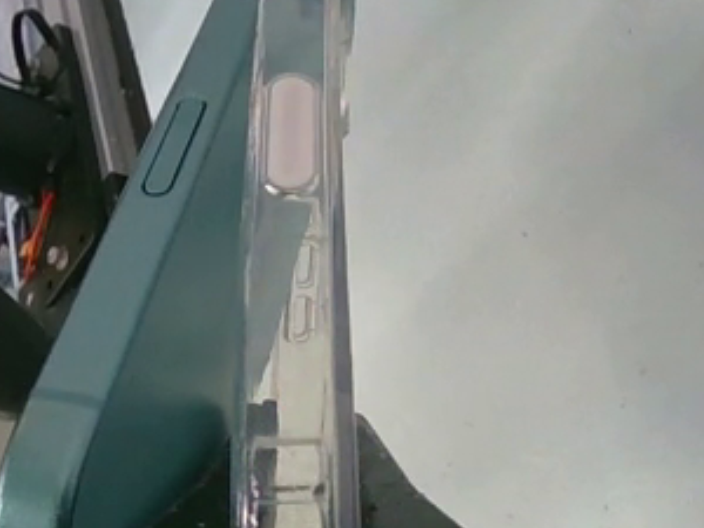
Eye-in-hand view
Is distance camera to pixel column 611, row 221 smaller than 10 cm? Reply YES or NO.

NO

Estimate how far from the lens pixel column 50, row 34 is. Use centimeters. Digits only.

57.0

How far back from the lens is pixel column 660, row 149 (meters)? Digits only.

0.253

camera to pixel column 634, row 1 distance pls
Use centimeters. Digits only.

27.2

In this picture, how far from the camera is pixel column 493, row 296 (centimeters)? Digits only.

28.4

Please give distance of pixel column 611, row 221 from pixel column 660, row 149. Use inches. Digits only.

0.9

